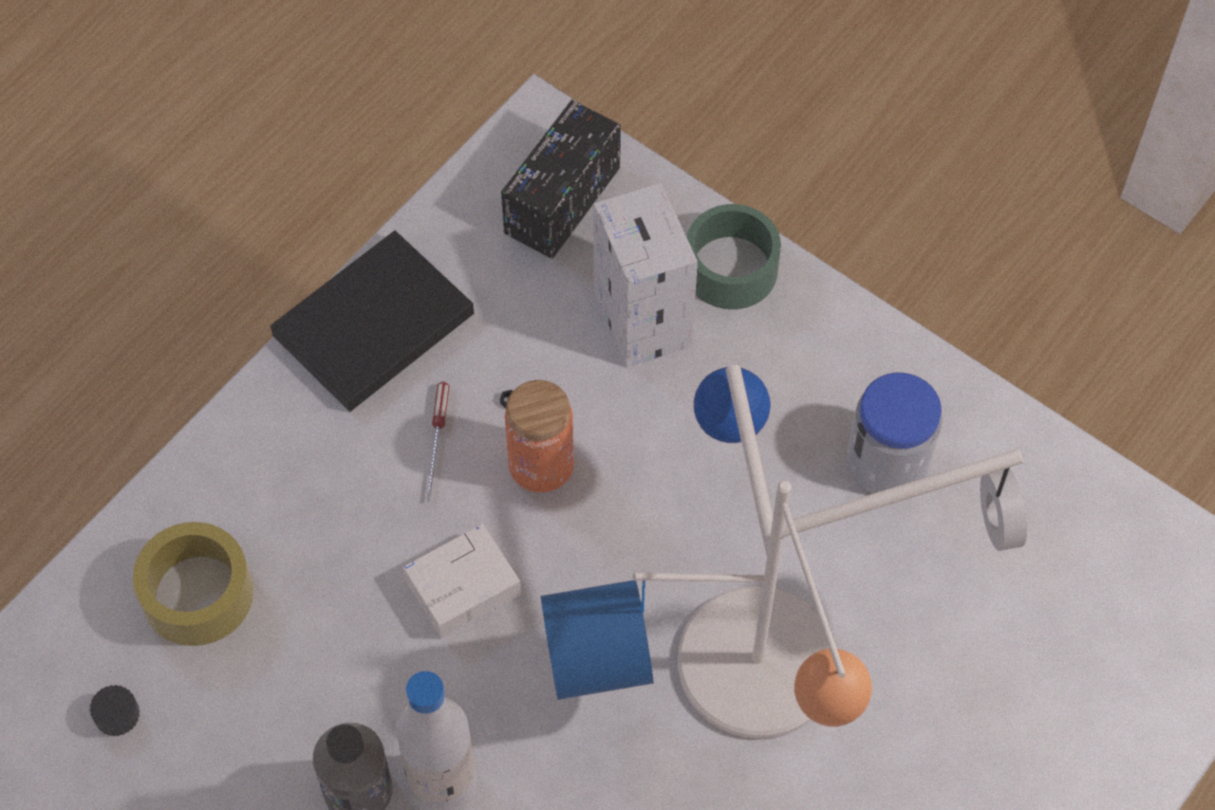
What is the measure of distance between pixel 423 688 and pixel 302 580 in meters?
0.332

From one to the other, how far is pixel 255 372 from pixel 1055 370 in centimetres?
131.1

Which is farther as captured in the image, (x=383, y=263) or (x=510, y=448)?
(x=383, y=263)

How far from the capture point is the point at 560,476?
7.110ft

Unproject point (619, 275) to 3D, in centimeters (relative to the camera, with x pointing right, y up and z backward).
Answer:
(1.1, 11.9, -214.2)

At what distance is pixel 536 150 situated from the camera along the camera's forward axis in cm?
227.9

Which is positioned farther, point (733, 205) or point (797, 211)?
point (797, 211)

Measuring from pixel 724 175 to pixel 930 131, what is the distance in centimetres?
30.8

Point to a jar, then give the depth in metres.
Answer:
[539, 435], 2.087 metres

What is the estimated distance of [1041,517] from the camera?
217.7cm

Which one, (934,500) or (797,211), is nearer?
(934,500)

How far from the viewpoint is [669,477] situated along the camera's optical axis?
86.48 inches

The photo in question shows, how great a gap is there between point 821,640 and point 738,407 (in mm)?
276

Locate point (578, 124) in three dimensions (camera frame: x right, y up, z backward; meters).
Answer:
(-0.029, 0.277, -2.294)

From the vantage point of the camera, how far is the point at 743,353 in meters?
2.261

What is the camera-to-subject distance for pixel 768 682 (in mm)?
2084

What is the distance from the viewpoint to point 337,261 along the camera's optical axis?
10.623 feet

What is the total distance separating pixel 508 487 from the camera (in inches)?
86.27
